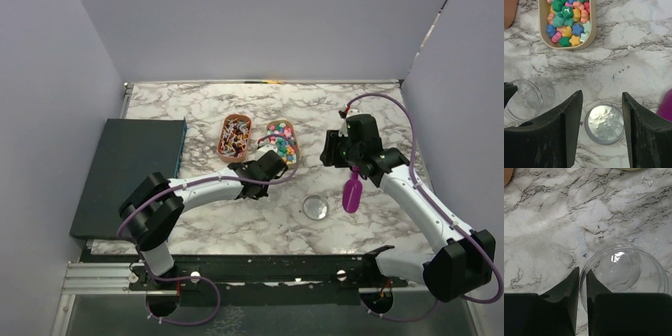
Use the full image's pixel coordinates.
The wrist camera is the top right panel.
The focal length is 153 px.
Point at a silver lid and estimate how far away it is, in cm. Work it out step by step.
Pixel: (604, 124)
Opposite edges: (601, 104), (606, 146)
Apparent size = √((606 − 601)² + (146 − 104)²) = 42 px
True size ≈ 8.7 cm
Depth = focal length × true size / apparent size = 153 × 8.7 / 42 = 31.7 cm
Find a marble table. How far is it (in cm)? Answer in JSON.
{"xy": [657, 31], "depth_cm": 28.2}
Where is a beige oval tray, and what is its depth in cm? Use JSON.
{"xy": [593, 16], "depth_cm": 27.1}
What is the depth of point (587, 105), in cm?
32.1
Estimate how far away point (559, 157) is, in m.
0.082
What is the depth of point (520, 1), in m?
0.332
